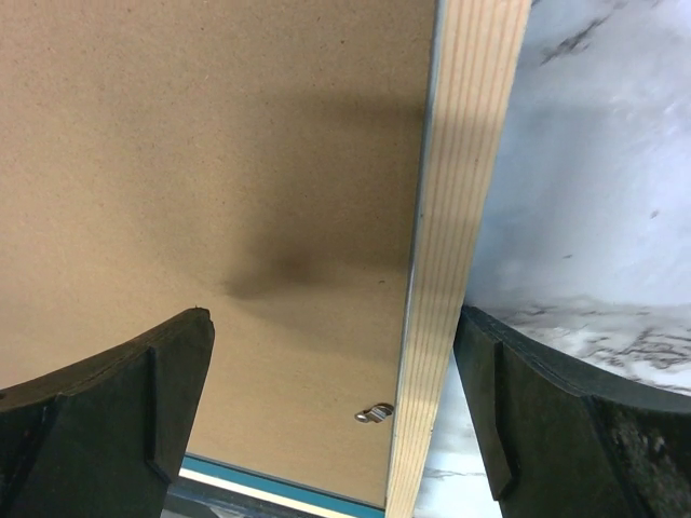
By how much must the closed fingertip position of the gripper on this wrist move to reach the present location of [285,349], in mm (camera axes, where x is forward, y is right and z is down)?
(31, -21, 18)

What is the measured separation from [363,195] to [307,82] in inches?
1.37

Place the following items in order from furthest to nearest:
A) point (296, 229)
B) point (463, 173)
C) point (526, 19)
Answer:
1. point (296, 229)
2. point (463, 173)
3. point (526, 19)

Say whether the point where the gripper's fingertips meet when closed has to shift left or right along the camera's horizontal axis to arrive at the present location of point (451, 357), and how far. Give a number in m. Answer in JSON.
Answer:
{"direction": "right", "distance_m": 0.047}

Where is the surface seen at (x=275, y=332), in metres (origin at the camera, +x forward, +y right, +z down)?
(0.175, -0.030, 0.030)

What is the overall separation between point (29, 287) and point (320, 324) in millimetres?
150

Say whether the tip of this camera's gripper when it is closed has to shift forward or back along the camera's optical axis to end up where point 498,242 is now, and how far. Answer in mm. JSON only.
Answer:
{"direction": "back", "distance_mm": 22}

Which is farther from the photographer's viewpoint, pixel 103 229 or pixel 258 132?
pixel 103 229

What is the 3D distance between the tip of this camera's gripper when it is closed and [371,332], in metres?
0.020

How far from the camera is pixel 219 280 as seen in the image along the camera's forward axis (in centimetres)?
16.4

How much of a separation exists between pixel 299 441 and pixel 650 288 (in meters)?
0.181

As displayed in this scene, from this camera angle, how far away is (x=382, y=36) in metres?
0.097

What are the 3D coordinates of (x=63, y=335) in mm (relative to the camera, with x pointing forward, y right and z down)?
(225, -153, 40)

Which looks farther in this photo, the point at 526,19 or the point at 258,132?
the point at 258,132

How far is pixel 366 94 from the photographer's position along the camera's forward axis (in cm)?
10.6

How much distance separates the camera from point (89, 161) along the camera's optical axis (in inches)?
5.66

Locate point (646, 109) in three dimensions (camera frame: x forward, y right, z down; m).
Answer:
(0.095, 0.067, -0.034)

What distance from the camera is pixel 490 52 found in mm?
81

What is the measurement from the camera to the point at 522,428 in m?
0.092

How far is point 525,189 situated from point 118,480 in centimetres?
11.9

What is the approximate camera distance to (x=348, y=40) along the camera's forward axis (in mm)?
99

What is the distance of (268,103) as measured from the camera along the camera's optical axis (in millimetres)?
114

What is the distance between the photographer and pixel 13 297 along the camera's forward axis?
0.699 ft

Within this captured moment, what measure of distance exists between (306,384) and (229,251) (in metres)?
0.076

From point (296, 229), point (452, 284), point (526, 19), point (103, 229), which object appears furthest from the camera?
point (103, 229)
